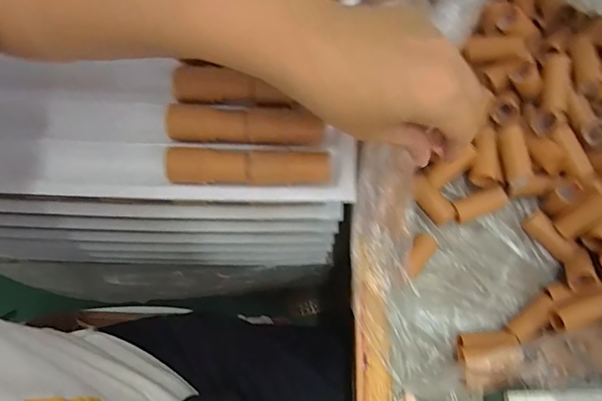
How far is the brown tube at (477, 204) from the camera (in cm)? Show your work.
Edges: (455, 213), (507, 194)
True size ≈ 5.0 cm
Size in the image = √((507 − 455)² + (213 − 194)²) = 55 px
Focal length ≈ 470 px
Depth = focal length × true size / size in the image = 470 × 5.0 / 55 = 42.7 cm
